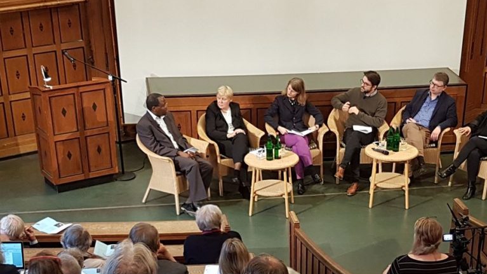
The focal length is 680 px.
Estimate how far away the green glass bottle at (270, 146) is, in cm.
673.0
